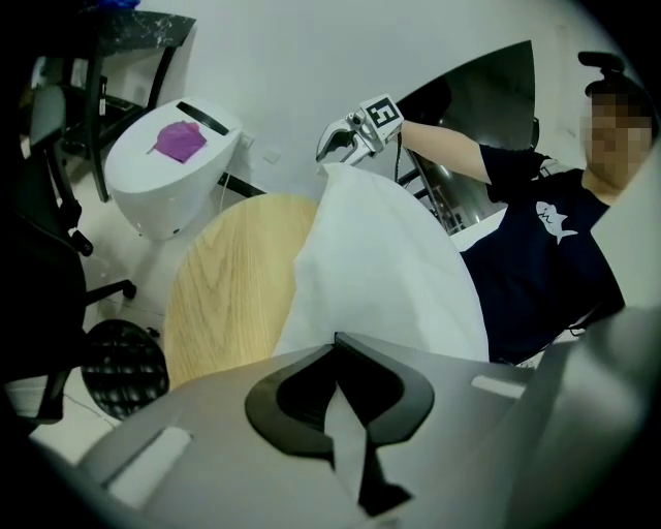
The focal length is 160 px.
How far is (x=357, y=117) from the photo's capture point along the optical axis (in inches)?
9.62

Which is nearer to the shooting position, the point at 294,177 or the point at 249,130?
the point at 249,130

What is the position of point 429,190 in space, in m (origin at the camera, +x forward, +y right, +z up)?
(0.700, 0.499, 0.360)

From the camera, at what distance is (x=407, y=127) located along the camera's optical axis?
0.919 ft

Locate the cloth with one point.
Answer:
[382, 263]

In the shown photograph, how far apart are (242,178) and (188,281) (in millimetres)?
1101

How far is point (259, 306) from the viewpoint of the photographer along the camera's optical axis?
0.570 feet

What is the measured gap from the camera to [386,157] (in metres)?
0.903

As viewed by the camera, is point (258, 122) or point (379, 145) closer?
point (379, 145)

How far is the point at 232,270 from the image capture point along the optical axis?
0.554 feet

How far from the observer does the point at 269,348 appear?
6.17 inches

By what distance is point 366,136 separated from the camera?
0.902ft

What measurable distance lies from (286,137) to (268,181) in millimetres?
342

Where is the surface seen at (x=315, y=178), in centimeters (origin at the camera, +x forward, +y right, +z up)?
(103.7, -12.5, 58.2)

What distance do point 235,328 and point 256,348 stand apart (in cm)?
3.2

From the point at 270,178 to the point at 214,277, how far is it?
1.060 m

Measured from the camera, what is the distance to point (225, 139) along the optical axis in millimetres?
484

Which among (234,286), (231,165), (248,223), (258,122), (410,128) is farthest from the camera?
(231,165)
